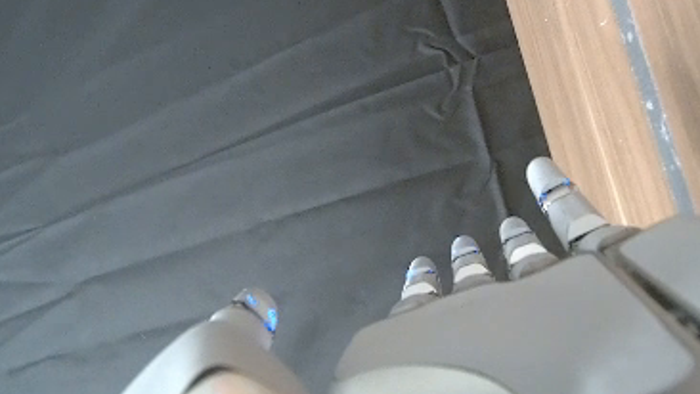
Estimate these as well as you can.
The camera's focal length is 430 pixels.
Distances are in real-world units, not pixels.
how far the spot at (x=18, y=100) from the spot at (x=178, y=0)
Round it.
27 cm

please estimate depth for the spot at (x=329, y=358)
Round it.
48 cm

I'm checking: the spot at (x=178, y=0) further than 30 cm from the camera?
yes

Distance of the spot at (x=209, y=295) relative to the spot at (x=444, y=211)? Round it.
29 cm

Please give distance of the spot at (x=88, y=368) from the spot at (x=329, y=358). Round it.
30 cm

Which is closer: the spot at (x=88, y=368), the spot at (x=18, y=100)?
the spot at (x=88, y=368)

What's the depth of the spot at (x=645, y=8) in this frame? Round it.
20 cm

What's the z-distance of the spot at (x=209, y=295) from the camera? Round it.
53 cm

